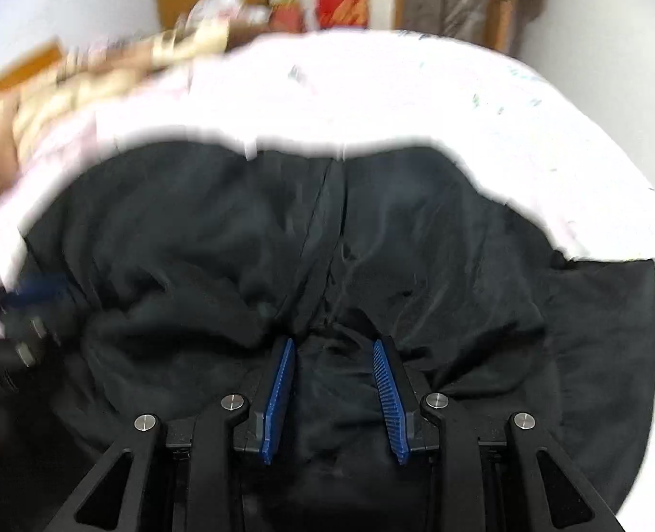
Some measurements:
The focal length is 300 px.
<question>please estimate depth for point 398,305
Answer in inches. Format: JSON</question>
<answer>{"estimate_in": 5.0}</answer>
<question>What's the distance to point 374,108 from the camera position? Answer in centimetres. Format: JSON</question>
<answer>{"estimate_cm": 34.2}</answer>
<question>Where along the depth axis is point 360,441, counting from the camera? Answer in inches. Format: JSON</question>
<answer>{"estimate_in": 3.5}</answer>
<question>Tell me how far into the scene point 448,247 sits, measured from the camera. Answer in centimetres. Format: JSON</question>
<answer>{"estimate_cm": 13.3}</answer>
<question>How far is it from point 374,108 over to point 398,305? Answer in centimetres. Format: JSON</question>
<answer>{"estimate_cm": 31.0}</answer>
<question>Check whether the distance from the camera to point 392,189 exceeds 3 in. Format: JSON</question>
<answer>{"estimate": true}</answer>
